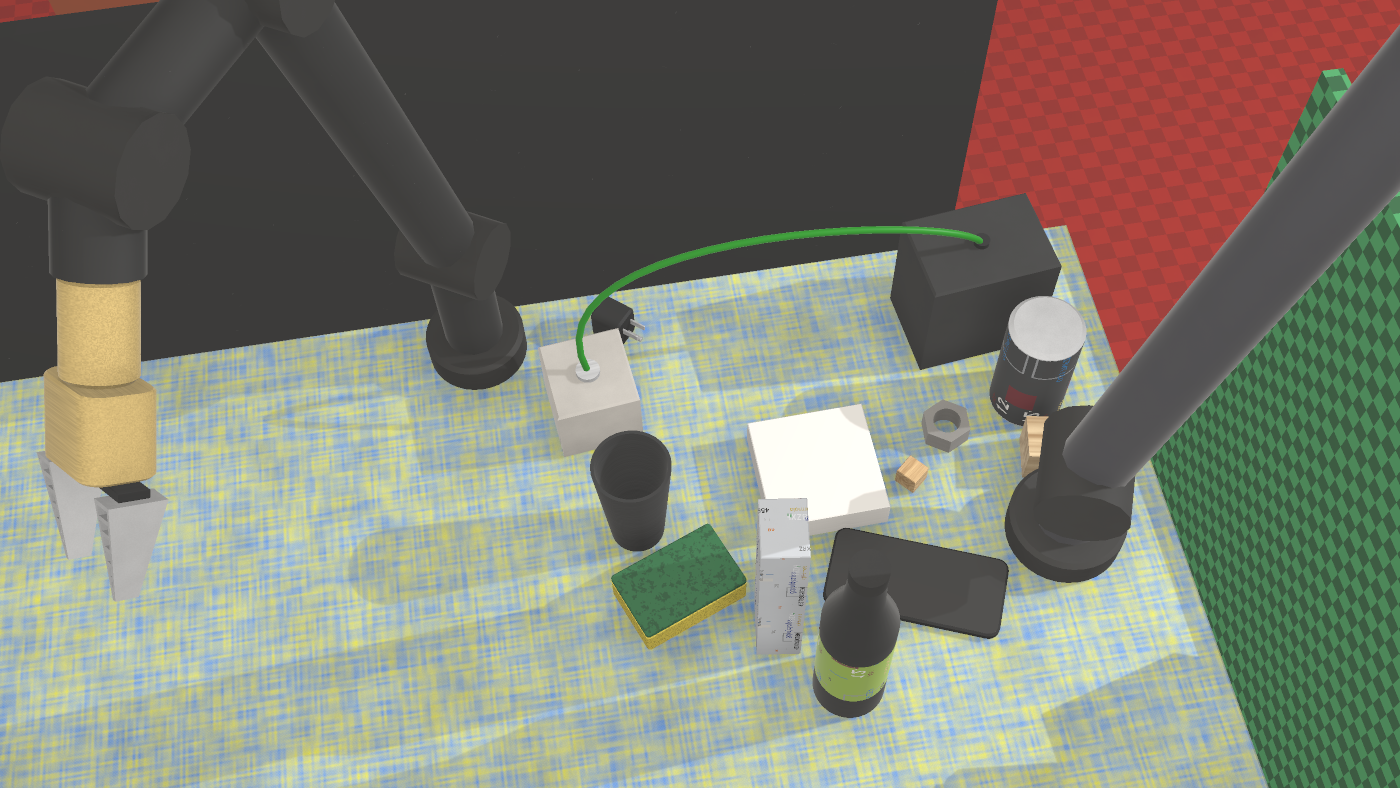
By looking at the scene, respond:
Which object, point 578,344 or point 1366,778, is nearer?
point 578,344

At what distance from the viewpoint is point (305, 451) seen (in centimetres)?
141.5

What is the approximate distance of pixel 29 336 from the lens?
189.9cm

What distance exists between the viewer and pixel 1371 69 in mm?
841

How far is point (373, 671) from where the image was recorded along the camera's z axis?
1307 mm

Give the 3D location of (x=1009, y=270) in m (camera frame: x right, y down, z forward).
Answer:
(0.269, -0.107, 1.355)

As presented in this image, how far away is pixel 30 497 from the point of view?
4.579 feet

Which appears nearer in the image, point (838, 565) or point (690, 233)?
point (838, 565)

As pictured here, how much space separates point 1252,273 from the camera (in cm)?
97.0

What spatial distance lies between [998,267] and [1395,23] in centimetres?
162.1

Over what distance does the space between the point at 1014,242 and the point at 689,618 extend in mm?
435

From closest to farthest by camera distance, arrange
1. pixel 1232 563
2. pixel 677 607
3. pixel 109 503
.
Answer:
pixel 109 503 < pixel 677 607 < pixel 1232 563

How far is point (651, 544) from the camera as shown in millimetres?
1353

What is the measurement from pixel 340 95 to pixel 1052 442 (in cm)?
62.1

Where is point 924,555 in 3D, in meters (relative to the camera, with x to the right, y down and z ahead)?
(0.194, 0.139, 1.344)

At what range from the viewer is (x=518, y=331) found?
4.712ft

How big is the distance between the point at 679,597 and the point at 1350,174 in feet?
2.110
